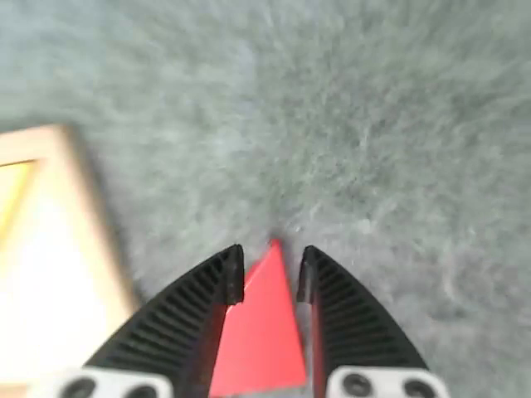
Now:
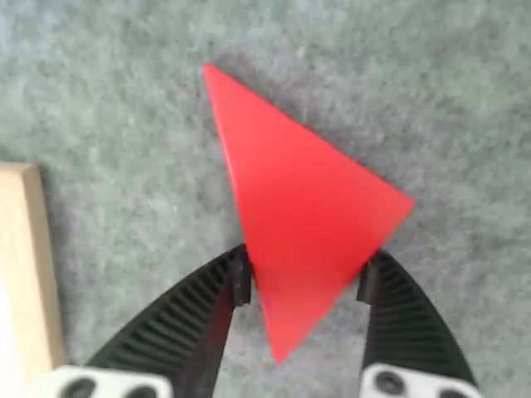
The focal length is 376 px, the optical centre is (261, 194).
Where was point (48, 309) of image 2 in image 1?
[103, 242]
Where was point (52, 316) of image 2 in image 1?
[108, 248]
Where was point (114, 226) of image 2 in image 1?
[138, 162]
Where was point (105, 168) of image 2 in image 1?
[119, 113]
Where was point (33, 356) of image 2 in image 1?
[100, 284]
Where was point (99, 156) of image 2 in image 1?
[112, 103]
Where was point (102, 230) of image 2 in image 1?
[130, 167]
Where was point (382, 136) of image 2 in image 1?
[339, 20]
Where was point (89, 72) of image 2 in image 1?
[87, 33]
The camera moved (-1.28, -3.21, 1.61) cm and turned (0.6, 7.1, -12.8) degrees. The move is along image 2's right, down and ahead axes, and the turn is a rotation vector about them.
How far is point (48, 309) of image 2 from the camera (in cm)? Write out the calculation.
In image 1: (103, 242)
Lens distortion: small
With the camera's turn undone = (103, 242) rotated by (-0.6, -7.1, 12.8) degrees = (37, 205)
Shift in y = 205 - 309 = -104 px
Pixels from centre = 205 - 194 = 11 px
Depth = (focal length * move down - pixels from centre * move ahead) / shift = (376 * (-3.21) - 11 * 1.61) / (-104) = (-1206.96 - 17.71) / (-104) = -1224.67 / (-104) = 11.8 cm
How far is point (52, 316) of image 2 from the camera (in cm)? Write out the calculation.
In image 1: (108, 248)
Lens distortion: small
With the camera's turn undone = (108, 248) rotated by (-0.6, -7.1, 12.8) degrees = (41, 213)
Shift in y = 213 - 316 = -103 px
Pixels from centre = 213 - 194 = 19 px
Depth = (focal length * move down - pixels from centre * move ahead) / shift = (376 * (-3.21) - 19 * 1.61) / (-103) = (-1206.96 - 30.59) / (-103) = -1237.55 / (-103) = 12.0 cm
